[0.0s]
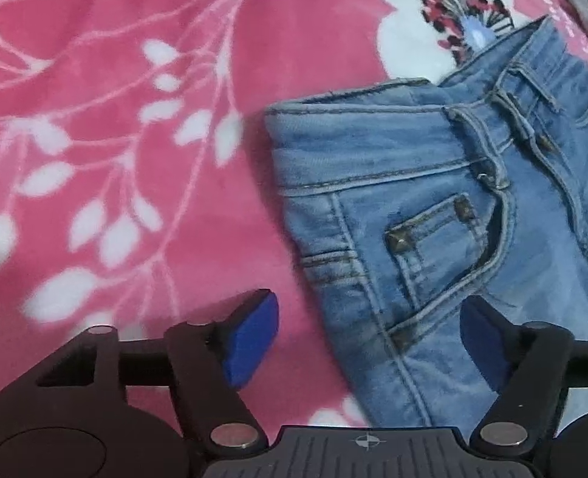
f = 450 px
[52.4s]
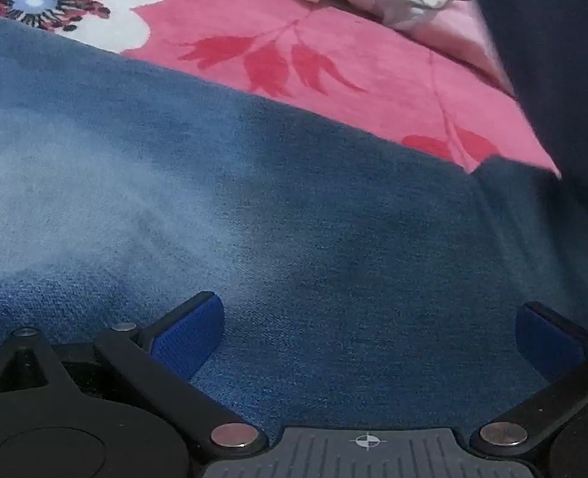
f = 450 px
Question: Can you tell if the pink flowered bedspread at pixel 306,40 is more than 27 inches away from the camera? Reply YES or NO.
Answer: NO

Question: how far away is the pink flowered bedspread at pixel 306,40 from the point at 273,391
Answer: around 12.6 inches

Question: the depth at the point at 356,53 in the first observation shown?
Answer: around 8.9 inches

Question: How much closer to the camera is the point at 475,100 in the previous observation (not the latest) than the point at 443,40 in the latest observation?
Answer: 7.2 inches

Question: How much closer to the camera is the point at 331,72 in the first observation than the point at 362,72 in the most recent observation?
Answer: 5.6 inches

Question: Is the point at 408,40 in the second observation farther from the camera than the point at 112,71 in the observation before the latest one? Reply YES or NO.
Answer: YES

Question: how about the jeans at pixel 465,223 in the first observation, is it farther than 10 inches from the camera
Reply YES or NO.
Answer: NO

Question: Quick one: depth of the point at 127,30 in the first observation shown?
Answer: around 6.5 inches

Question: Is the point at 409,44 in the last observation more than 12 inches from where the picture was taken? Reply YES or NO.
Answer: YES

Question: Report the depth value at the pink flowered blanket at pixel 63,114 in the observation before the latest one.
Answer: around 5.6 inches

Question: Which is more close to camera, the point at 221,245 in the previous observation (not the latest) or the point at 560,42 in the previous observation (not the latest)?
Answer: the point at 221,245 in the previous observation (not the latest)

